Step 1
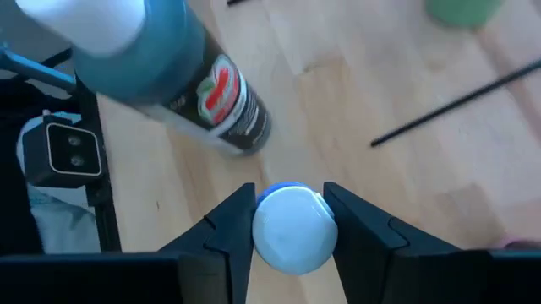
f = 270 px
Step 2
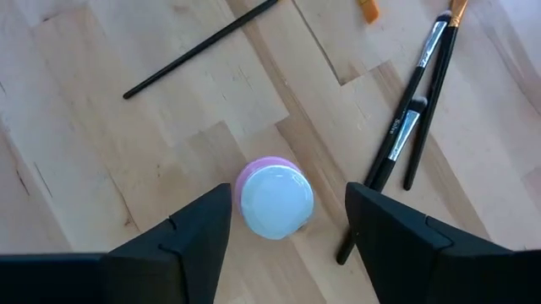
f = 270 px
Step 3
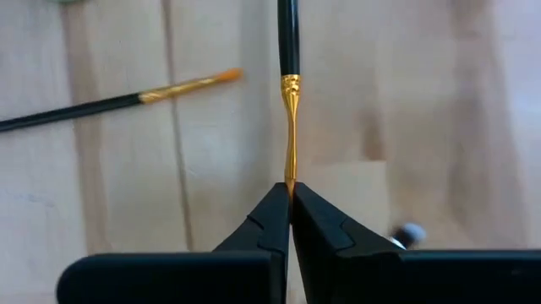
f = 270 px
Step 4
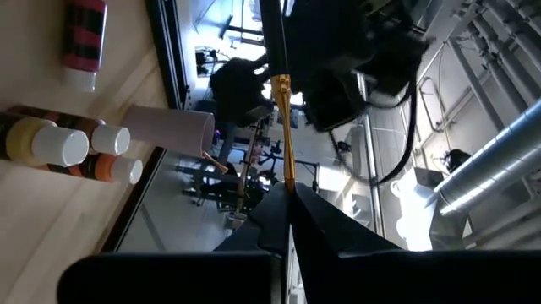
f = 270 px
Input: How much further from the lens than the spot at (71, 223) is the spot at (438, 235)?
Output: Around 208.7 cm.
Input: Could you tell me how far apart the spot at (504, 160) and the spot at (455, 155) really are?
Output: Around 90.5 cm.
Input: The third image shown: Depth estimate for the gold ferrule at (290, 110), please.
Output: Around 11.0 cm.
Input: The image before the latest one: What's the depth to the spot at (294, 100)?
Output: Around 10.9 cm.
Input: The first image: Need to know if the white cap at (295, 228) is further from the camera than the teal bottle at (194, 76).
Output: Nope.
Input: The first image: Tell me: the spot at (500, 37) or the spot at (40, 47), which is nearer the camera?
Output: The spot at (500, 37).
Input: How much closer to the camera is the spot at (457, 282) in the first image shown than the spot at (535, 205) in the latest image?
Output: 186.6 cm.
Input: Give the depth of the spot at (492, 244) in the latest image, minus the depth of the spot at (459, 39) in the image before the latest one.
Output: 212.6 cm.
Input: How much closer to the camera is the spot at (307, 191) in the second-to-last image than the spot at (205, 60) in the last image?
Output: 234.1 cm.
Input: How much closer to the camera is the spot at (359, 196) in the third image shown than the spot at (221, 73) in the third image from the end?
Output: 8.2 cm.
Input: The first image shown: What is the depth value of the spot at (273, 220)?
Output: Around 8.6 cm.
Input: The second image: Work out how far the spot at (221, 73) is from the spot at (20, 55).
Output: Around 14.1 cm.
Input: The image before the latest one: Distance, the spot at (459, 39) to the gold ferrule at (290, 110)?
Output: Around 7.8 cm.
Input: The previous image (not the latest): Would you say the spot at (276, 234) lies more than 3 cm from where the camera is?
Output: Yep.
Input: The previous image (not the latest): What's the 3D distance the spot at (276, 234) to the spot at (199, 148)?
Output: Around 6.3 cm.
